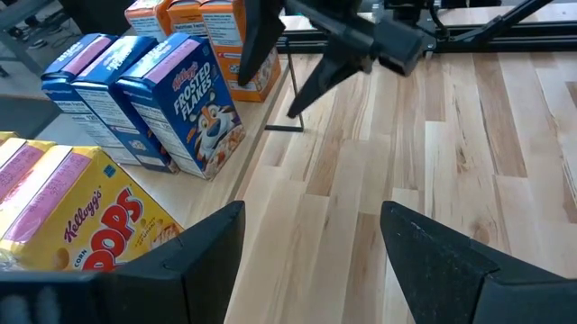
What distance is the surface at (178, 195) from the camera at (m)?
0.299
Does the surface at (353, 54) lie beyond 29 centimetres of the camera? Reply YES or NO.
NO
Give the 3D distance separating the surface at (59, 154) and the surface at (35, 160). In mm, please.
18
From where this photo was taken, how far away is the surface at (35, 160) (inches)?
6.9
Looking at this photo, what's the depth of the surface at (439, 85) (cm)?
54.5
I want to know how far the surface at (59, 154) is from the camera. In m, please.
0.171
